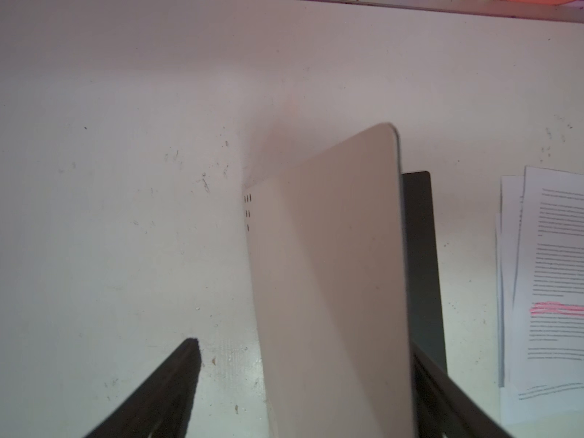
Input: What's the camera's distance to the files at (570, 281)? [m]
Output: 0.376 m
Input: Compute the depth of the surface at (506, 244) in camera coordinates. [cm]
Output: 35.5 cm
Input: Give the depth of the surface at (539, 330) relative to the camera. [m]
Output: 0.369 m
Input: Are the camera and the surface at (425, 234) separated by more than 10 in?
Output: Yes
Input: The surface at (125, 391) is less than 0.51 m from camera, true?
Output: Yes
